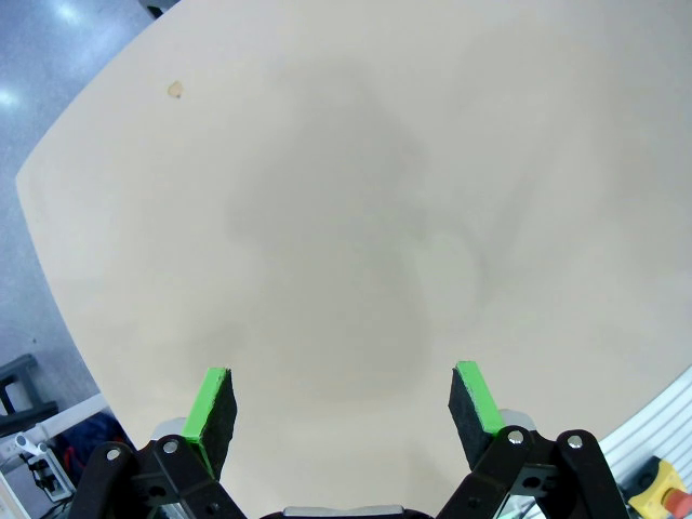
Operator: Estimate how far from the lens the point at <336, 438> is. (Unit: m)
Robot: 0.321 metres
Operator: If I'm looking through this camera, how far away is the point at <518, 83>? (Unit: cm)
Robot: 28.1 centimetres
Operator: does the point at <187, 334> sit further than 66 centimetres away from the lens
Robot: No
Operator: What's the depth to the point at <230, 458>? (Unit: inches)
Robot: 13.2 inches
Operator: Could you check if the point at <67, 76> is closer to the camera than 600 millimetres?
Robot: No
